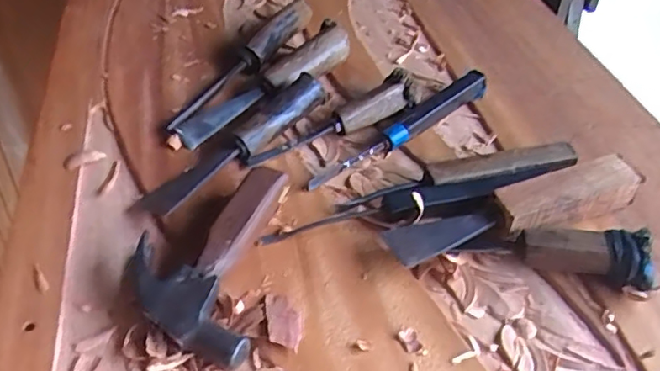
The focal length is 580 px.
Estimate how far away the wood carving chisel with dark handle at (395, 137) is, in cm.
53.7
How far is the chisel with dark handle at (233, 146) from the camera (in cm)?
49.2
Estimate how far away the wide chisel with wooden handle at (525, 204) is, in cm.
45.8
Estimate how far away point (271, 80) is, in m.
0.54
